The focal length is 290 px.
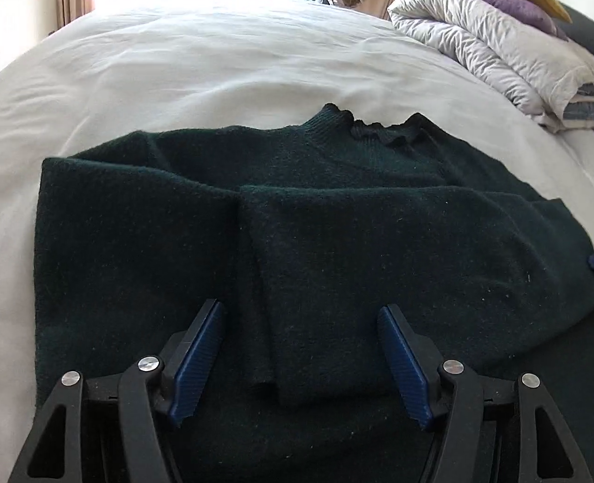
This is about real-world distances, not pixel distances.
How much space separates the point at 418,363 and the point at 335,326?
38 mm

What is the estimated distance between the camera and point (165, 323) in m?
0.10

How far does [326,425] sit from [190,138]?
163 millimetres

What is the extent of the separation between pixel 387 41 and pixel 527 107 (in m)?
0.48

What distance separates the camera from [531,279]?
13.4 centimetres

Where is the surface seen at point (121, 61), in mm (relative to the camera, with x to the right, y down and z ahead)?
(-215, -216, 251)

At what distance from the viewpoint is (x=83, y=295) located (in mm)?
91

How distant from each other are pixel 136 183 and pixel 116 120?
123mm

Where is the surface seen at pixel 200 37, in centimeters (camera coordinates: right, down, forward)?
(-14.7, -30.3, 33.5)

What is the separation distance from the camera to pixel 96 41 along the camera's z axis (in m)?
0.30

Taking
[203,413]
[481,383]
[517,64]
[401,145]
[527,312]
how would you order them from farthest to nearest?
[517,64] → [401,145] → [527,312] → [203,413] → [481,383]

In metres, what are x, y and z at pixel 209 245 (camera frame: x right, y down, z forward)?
(-0.037, 0.002, 0.117)

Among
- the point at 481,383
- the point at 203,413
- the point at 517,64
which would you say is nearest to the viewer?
the point at 481,383

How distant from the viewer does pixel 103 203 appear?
0.10 metres

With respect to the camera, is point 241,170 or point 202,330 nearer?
point 202,330

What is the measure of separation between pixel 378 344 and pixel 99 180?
13.7cm

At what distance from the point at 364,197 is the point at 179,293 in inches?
3.69

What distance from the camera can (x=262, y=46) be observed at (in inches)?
13.36

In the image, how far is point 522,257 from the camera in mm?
142

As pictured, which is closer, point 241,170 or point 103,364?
point 103,364

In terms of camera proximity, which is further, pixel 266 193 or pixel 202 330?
pixel 266 193

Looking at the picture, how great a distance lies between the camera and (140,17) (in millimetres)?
422

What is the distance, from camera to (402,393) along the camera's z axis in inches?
3.06
